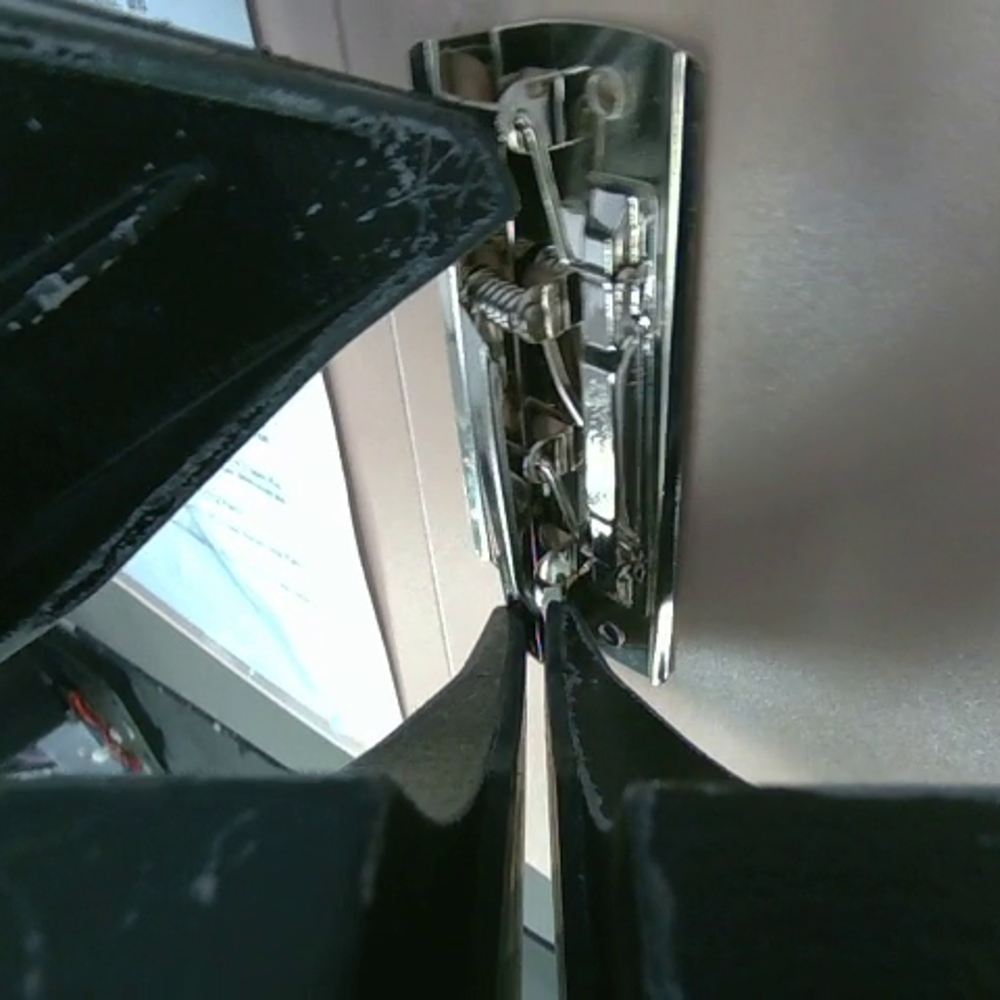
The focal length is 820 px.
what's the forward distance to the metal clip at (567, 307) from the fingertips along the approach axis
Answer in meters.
0.006 m
